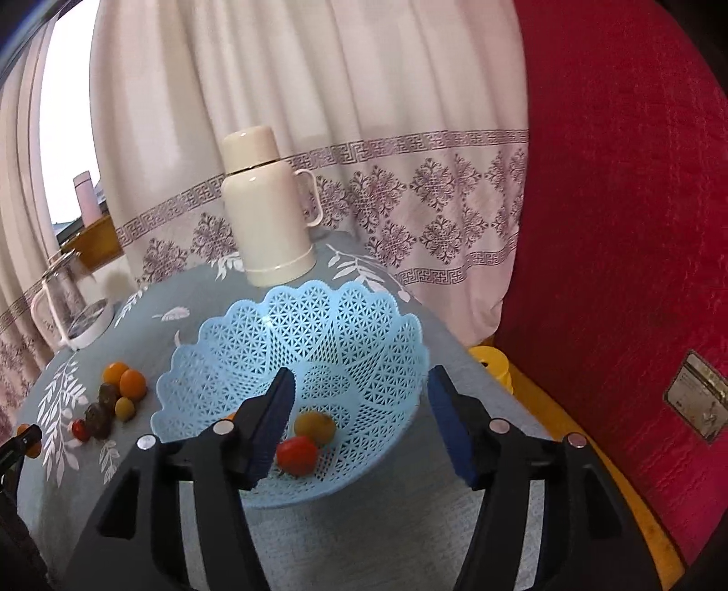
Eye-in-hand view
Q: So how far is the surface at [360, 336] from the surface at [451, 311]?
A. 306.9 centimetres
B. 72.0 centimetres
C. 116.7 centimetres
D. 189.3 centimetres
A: B
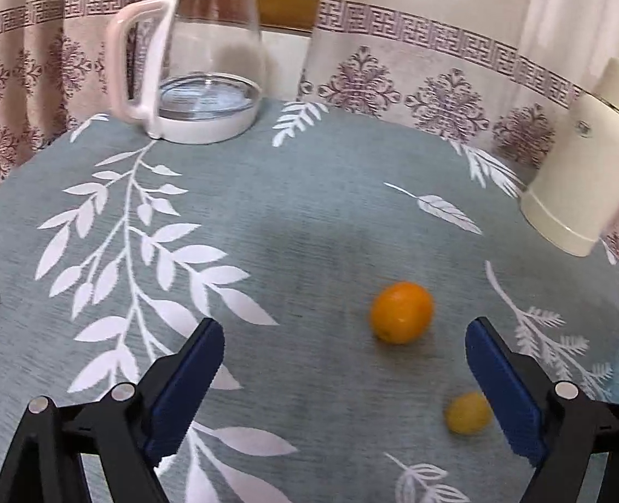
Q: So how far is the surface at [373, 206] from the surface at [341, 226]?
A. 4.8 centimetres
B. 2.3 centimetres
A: A
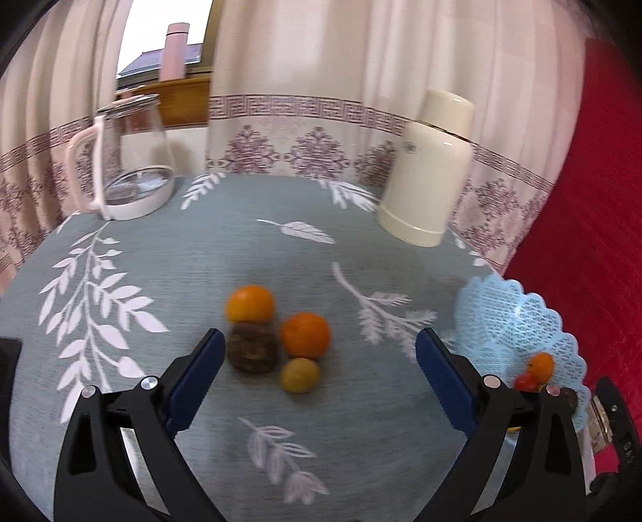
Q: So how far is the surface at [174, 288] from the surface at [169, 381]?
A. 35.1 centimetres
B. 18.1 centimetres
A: B
